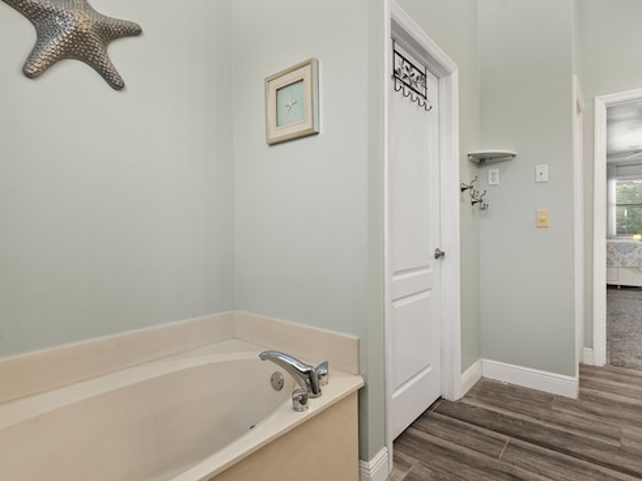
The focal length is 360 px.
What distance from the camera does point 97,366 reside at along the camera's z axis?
4.77 feet

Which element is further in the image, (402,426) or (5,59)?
(402,426)

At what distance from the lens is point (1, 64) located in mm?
1252

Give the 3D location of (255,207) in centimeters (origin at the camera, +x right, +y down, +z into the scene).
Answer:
(-33, -17, 183)

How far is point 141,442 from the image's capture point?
1371 mm

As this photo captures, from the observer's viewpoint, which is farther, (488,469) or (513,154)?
(513,154)

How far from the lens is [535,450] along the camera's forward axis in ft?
5.44

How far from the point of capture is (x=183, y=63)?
1716 mm

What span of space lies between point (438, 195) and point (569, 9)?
143 cm

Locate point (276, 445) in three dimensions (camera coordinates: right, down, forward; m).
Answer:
(-0.13, 0.62, 1.09)

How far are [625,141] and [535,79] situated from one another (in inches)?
253

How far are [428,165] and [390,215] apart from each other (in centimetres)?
80

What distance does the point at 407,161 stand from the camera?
6.28 feet

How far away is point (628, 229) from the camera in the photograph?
331 inches

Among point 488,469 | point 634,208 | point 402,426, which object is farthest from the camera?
point 634,208

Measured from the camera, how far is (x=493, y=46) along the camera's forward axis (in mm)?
2458

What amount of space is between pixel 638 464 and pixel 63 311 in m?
2.51

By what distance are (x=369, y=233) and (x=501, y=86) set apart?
1.84m

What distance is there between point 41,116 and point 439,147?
6.49 feet

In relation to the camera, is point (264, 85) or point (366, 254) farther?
point (264, 85)

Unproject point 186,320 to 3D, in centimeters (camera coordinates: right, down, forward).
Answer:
(-64, 39, 174)

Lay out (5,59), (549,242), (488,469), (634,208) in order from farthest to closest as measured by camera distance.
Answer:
(634,208)
(549,242)
(488,469)
(5,59)

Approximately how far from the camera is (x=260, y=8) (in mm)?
1782
